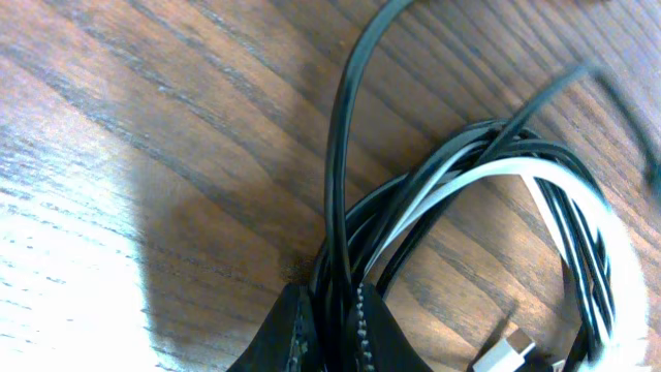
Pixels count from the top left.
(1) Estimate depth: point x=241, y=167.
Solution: 0.090 m
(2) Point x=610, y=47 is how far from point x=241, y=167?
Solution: 0.142 m
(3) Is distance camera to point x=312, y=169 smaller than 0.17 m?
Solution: yes
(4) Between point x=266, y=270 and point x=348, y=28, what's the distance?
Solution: 0.072 m
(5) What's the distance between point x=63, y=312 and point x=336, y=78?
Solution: 0.092 m
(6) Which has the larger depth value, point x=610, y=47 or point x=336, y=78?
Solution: point x=610, y=47
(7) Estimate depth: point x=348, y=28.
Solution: 0.093 m
